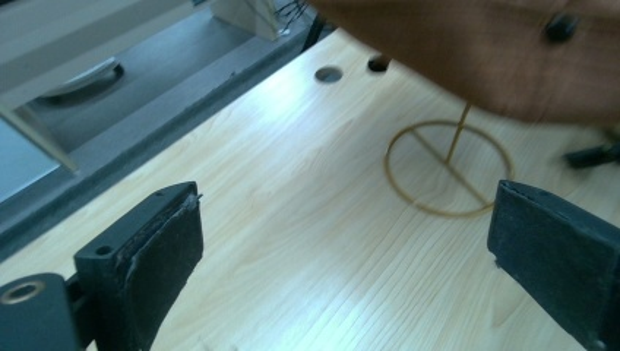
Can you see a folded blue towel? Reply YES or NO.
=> NO
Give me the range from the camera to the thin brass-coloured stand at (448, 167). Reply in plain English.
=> The depth is 40.7 cm.
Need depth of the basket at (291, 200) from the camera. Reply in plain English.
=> I can't find the basket in this picture.
